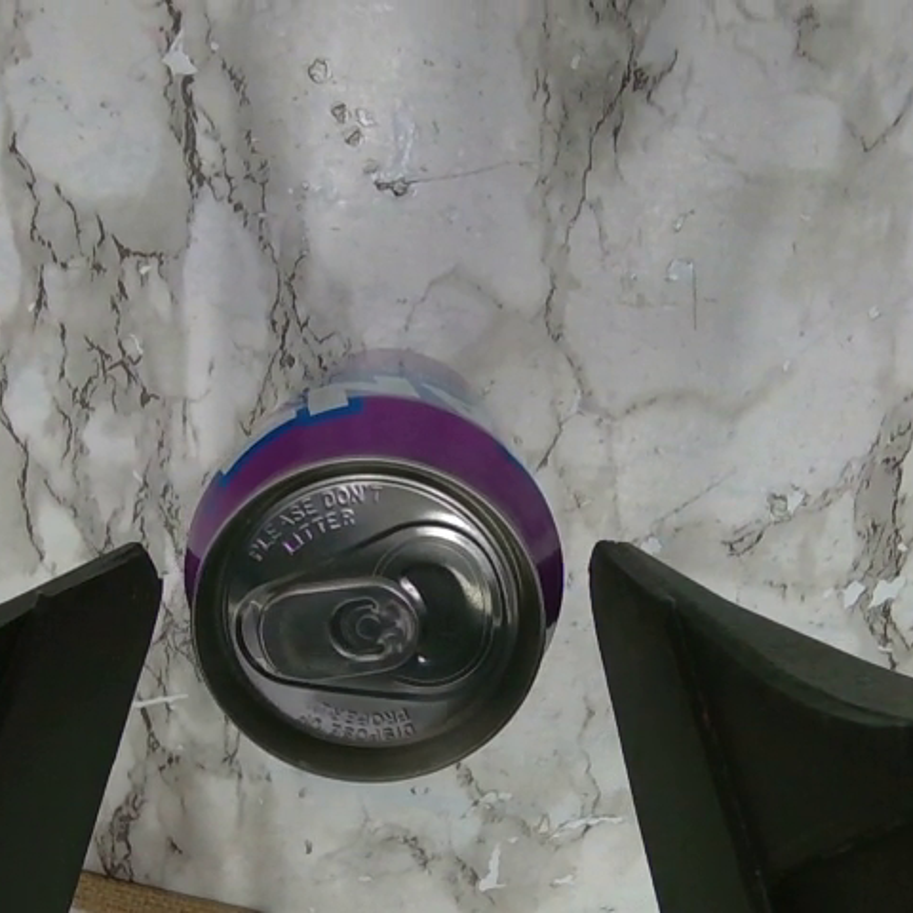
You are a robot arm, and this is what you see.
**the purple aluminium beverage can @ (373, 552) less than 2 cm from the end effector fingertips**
No.

